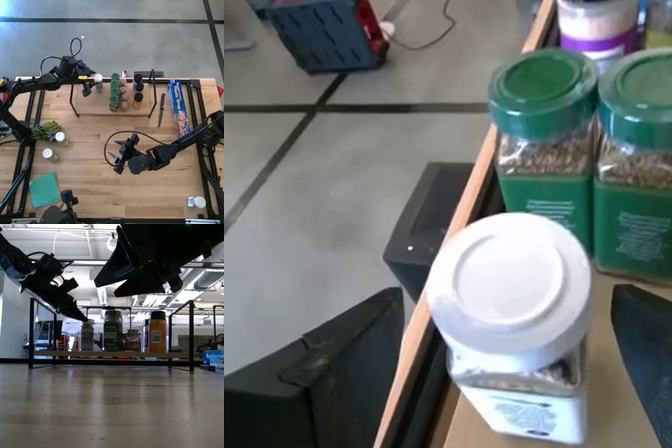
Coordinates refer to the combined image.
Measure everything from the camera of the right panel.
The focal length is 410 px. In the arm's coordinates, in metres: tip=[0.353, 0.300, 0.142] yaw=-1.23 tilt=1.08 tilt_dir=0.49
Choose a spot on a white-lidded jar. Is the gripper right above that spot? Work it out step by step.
White-lidded jar: at (511, 322)
Where the gripper would land: (510, 303)
Error right in the image ~ 0.001 m
Error up in the image ~ -0.010 m
Image right, in the arm's axes = (cos(yaw), sin(yaw)) = (cos(-1.23), sin(-1.23)) = (0.334, -0.942)
Image up, in the arm's axes = (-sin(yaw), cos(yaw)) = (0.942, 0.334)
Move = error right * image right + error up * image up = 0.001 * (0.334, -0.942) + (-0.010) * (0.942, 0.334) = (-0.009, -0.004) m
Goal = tip + move = (0.353, 0.300) + (-0.009, -0.004) = (0.344, 0.296) m
Distance to move = sqrt((-0.009)**2 + (-0.004)**2) = 0.010 m
Lined up (within 0.02 m)? 0.010 < 0.02, so yes
